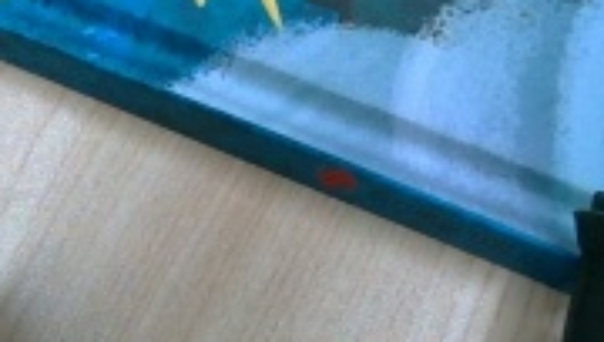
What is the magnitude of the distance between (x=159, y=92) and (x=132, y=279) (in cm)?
3.0

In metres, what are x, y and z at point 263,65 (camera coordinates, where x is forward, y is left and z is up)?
(0.107, 0.006, 0.015)

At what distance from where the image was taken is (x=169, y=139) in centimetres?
11.5

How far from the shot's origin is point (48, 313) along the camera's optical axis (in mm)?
98

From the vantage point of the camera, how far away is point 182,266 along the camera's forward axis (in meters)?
0.10

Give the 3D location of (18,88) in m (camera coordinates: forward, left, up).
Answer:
(0.116, 0.046, 0.013)

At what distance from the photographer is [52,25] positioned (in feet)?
0.38

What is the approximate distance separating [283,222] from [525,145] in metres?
0.04

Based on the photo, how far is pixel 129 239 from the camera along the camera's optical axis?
105mm

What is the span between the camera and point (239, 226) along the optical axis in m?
0.11

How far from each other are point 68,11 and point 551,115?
75 millimetres

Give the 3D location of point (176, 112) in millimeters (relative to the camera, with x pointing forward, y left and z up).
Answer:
(113, 20, 9)

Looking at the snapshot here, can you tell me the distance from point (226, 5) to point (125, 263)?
0.04m

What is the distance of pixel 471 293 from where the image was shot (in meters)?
0.11

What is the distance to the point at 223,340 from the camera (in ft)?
0.33

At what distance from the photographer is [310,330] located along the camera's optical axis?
3.99 inches

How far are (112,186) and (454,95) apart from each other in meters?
0.05
